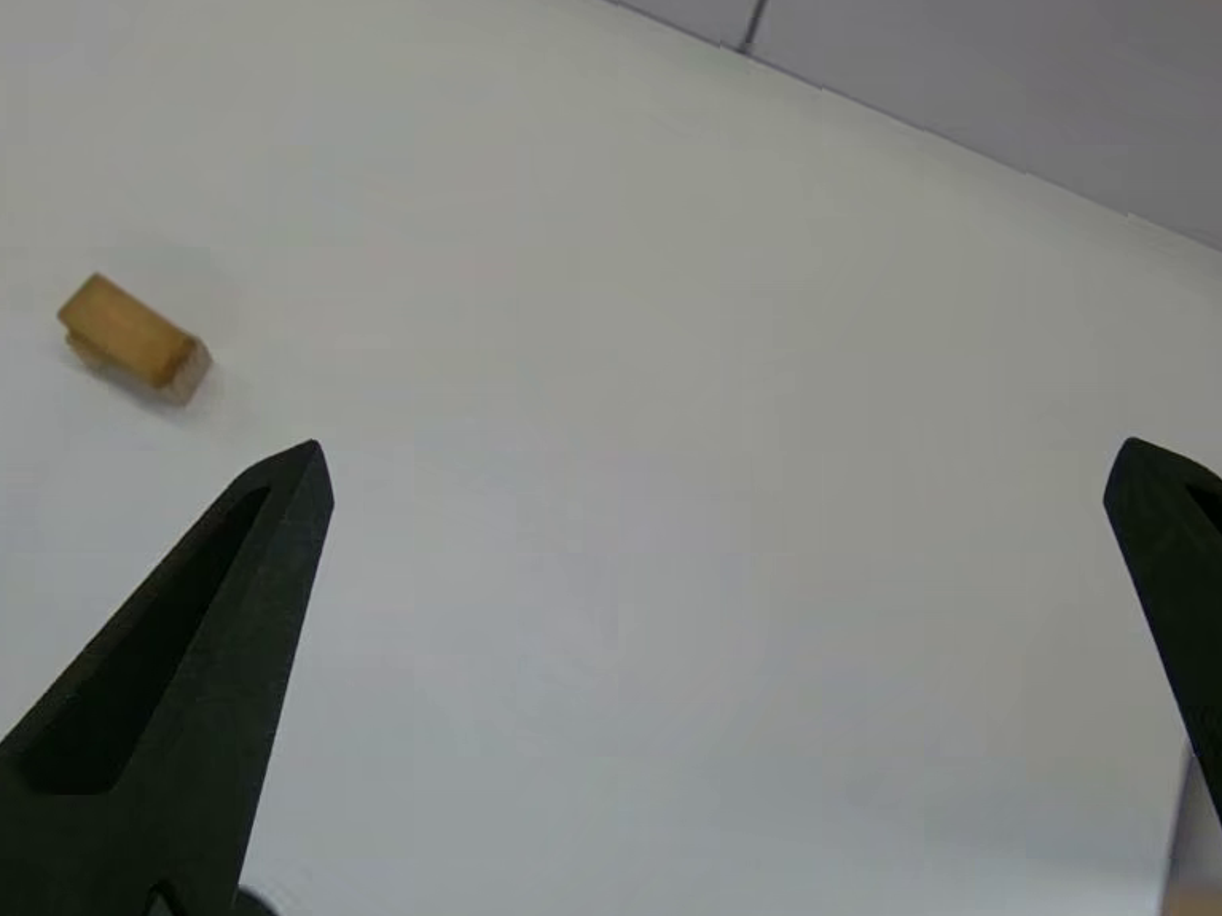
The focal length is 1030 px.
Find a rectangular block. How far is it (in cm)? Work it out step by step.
Pixel: (126, 336)
Edge pixels: (67, 301), (196, 386)
Size in the image = √((196 - 67)² + (386 - 301)²) = 154 px
Physical size ≈ 7.7 cm
Distance = focal length · physical size / size in the image = 1030 · 7.7 / 154 = 51.5 cm
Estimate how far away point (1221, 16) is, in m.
0.55
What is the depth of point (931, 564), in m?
0.59
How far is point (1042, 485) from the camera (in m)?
0.62
